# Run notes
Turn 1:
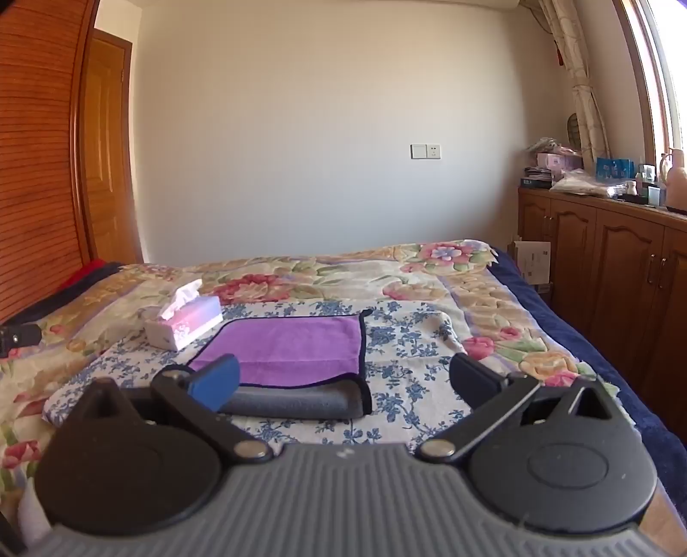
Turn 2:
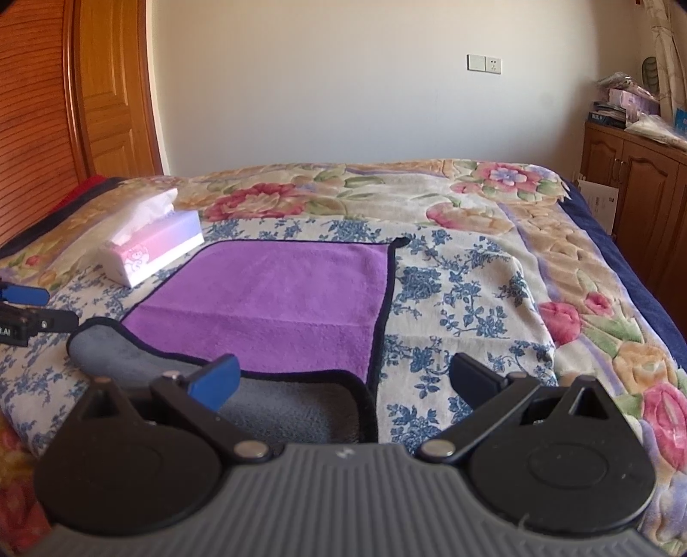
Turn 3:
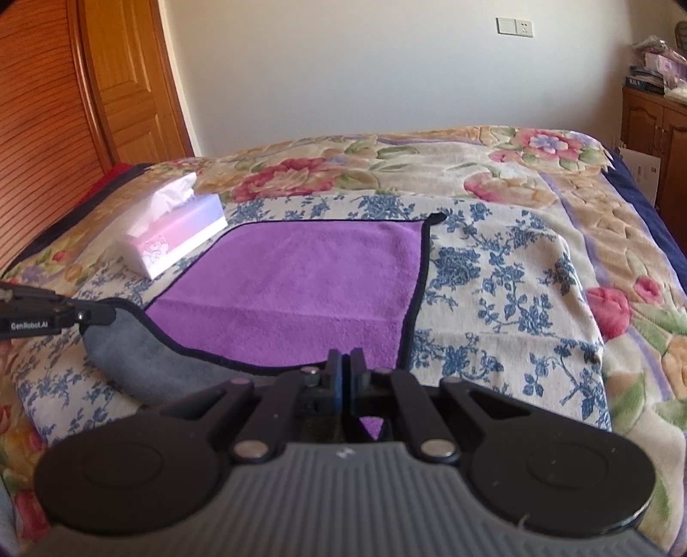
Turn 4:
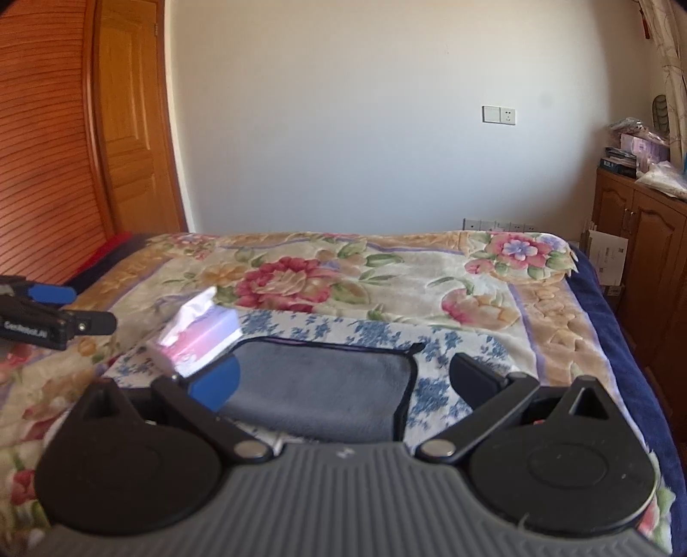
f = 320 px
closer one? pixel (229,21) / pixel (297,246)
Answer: Pixel (297,246).
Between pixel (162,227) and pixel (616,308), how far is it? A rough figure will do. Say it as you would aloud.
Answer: Two hundred fifty-one centimetres.
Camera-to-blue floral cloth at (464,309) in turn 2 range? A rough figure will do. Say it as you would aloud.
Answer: Thirty centimetres.
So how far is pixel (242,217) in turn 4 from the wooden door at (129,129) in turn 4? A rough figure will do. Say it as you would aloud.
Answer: Ninety-three centimetres.
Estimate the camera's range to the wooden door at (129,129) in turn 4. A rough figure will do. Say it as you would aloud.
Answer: One hundred thirty-four centimetres.
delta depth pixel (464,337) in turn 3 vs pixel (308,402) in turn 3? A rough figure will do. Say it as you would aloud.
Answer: Thirteen centimetres.
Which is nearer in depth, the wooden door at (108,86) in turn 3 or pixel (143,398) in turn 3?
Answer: Pixel (143,398) in turn 3.
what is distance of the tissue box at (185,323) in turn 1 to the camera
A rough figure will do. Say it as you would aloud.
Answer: Fifty-three centimetres.
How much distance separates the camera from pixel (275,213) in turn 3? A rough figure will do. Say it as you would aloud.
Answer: Forty-seven centimetres.
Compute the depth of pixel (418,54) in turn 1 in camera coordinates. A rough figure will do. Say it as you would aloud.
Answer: One hundred forty-seven centimetres.
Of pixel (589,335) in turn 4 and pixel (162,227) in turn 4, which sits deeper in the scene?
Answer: Pixel (162,227) in turn 4.
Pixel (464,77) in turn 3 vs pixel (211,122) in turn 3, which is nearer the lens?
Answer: Pixel (464,77) in turn 3.
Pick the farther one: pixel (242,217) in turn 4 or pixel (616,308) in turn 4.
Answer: Pixel (242,217) in turn 4.
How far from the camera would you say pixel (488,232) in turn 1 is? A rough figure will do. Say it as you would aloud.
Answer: One hundred seventy-seven centimetres.
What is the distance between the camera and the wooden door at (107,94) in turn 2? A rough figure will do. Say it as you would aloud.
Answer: One hundred fourteen centimetres.
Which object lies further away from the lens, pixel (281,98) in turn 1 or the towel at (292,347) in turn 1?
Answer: Pixel (281,98) in turn 1.
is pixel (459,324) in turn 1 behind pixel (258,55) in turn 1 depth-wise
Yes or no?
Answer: No.
